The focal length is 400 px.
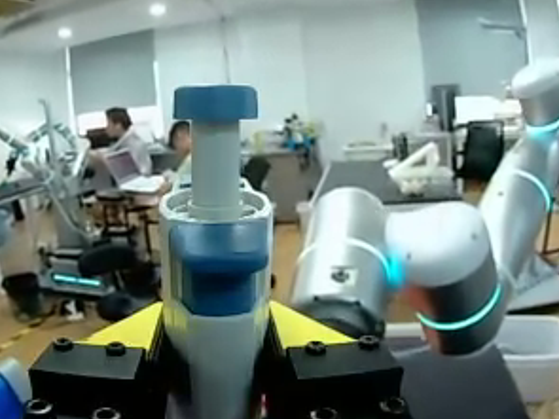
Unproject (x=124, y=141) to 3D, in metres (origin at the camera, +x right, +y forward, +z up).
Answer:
(-1.174, 2.861, 0.507)

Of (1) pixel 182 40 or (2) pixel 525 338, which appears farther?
(1) pixel 182 40

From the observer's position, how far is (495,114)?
14.664 ft

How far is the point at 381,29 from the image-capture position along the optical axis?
4.839 m

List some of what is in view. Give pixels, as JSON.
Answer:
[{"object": "pipette", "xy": [216, 251]}]

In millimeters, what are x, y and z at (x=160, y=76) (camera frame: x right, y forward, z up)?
(-1690, 5361, 1896)

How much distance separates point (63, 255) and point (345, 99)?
12.905 feet

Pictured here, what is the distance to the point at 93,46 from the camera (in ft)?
17.623

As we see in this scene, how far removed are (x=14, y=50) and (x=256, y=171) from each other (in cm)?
467.0

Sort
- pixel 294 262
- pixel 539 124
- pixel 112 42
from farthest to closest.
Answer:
pixel 112 42, pixel 294 262, pixel 539 124

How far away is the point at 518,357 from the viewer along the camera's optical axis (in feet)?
4.195

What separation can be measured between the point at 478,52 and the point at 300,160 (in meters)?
3.124

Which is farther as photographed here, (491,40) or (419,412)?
(491,40)

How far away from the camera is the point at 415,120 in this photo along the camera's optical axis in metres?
5.109

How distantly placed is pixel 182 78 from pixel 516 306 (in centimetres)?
496.2

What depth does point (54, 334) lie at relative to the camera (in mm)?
2077

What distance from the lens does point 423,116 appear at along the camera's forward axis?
5.069 m

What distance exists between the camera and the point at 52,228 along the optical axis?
4.212 m
